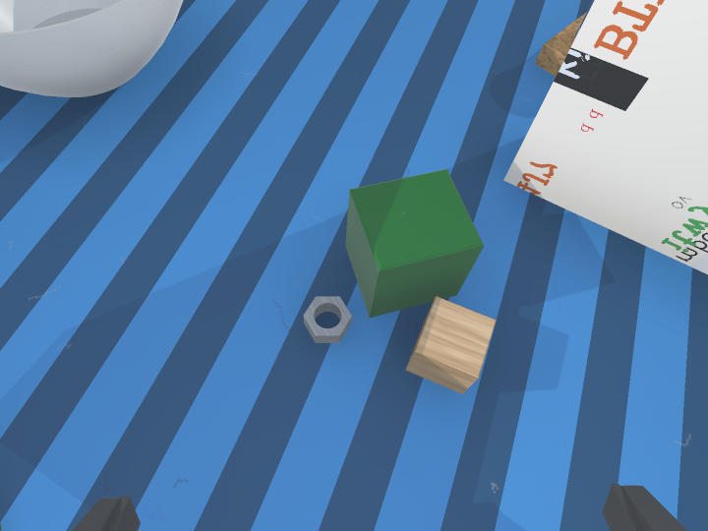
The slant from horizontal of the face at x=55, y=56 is 74°.
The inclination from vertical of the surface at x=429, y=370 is 0°.
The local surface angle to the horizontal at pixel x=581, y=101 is 90°.
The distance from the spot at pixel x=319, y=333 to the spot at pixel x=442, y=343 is 2 inches.
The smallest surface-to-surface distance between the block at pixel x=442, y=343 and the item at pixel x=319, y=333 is 1 inch.
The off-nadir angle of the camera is 28°.
